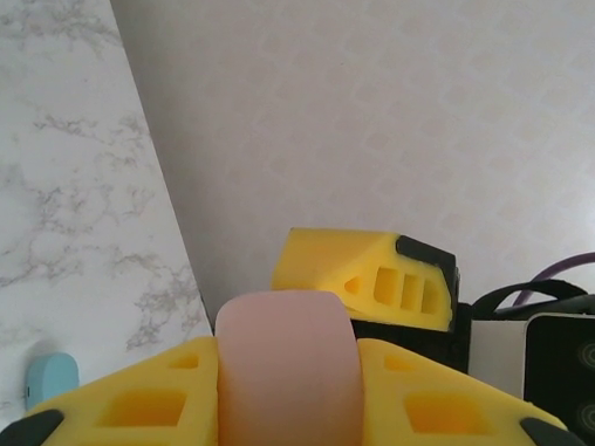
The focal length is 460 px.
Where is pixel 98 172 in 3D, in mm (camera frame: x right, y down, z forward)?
(-235, -59, 535)

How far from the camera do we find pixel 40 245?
435mm

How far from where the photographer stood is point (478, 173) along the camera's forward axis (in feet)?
2.044

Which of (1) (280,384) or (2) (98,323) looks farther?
(2) (98,323)

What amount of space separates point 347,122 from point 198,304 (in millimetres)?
346

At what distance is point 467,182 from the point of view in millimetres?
629

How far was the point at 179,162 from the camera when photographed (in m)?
0.735

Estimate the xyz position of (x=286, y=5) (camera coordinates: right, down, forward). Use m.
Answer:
(-0.016, -0.302, 0.634)

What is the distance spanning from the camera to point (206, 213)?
74.5cm

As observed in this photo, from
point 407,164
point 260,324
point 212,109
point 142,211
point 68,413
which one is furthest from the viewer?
point 212,109

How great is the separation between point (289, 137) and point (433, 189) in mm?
219

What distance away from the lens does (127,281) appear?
545mm

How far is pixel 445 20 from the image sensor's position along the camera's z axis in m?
0.588

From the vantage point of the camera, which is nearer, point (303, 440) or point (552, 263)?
point (303, 440)

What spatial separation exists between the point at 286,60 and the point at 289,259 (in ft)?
1.922

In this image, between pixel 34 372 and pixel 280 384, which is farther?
pixel 34 372

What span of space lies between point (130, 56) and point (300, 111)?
0.289 metres

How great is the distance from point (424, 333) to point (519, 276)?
539mm

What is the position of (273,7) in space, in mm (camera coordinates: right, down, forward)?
(-34, -301, 640)

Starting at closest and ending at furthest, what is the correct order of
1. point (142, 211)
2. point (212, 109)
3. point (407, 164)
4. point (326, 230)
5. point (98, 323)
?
point (326, 230) → point (98, 323) → point (142, 211) → point (407, 164) → point (212, 109)

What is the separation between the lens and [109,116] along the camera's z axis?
574 millimetres

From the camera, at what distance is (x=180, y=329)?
24.78 inches

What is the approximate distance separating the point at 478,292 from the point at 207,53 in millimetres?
528
